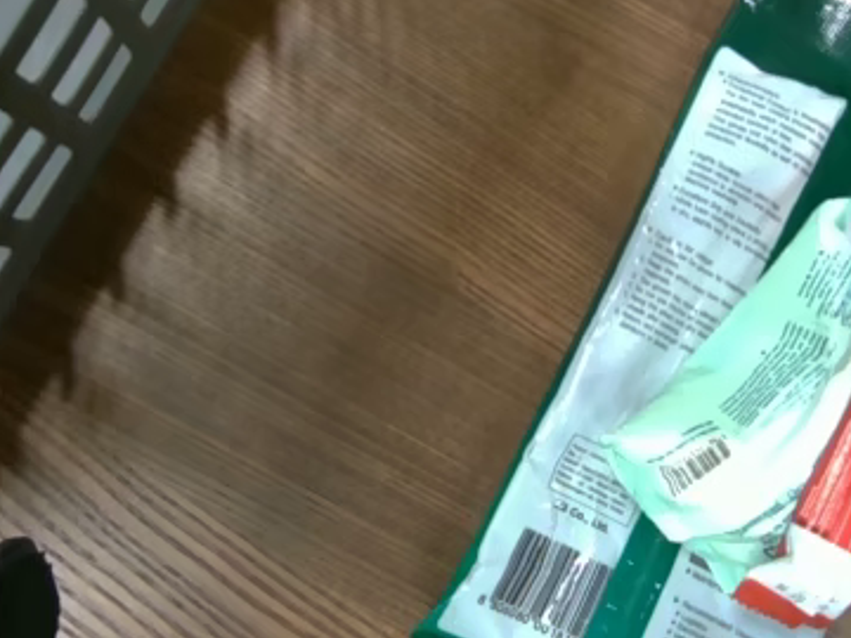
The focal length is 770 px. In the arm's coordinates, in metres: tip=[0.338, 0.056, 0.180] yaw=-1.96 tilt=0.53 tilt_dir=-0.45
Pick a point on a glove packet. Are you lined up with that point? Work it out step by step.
Glove packet: pixel (741, 357)
Where the gripper would land: (438, 438)
Gap right in the picture ~ 0.100 m
Gap up in the picture ~ 0.030 m
Picture right, in the arm's axes = (cos(yaw), sin(yaw)) = (cos(-1.96), sin(-1.96)) = (-0.379, -0.925)
Picture up, in the arm's axes = (-sin(yaw), cos(yaw)) = (0.925, -0.379)
Move = gap right * picture right + gap up * picture up = 0.100 * (-0.379, -0.925) + 0.030 * (0.925, -0.379) = (-0.010, -0.104) m
New position = tip + move = (0.338, 0.056) + (-0.010, -0.104) = (0.328, -0.048) m
Length of the move = sqrt((-0.010)**2 + (-0.104)**2) = 0.104 m
Lined up (within 0.02 m)? 0.104 >= 0.02, so no
